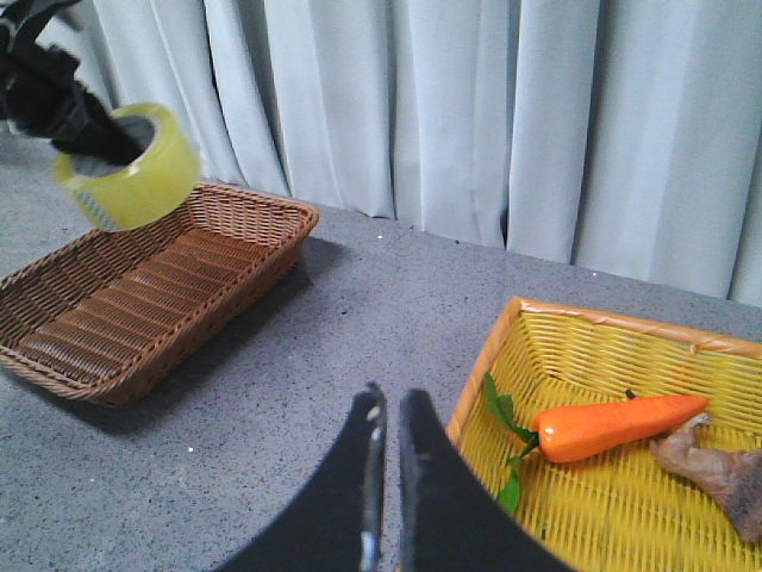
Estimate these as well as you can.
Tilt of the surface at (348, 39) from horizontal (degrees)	88
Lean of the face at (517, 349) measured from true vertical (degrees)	30
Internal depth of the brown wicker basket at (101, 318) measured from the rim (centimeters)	5.7
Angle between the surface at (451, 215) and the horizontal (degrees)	80
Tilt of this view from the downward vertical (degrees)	53
